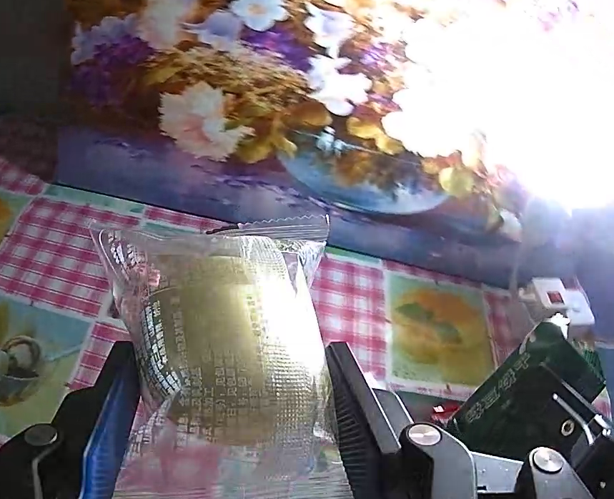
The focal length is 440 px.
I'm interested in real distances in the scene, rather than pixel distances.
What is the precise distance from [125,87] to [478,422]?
0.38 metres

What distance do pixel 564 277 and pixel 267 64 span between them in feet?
1.33

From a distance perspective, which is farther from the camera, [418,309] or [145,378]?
[418,309]

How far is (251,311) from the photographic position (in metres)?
0.12

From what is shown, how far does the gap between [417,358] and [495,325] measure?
0.11 m

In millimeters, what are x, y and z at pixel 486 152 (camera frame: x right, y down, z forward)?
(174, -89, 388)

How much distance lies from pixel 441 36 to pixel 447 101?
59 mm

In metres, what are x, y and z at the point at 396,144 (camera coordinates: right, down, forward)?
(0.084, -0.094, 0.389)

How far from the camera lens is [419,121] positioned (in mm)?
377

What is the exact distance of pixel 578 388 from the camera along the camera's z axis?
0.15 m

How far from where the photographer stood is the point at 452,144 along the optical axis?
0.39 metres

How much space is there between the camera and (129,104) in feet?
1.21

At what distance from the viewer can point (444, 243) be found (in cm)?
44.2

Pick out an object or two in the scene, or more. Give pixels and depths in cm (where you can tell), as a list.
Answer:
- clear-wrapped round pastry [229,342]
- checked tablecloth [36,249]: 35.6 cm

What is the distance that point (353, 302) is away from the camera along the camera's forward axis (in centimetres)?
40.8

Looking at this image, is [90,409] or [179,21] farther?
[179,21]

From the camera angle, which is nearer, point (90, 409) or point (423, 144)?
point (90, 409)

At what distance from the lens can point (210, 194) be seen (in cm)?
41.9
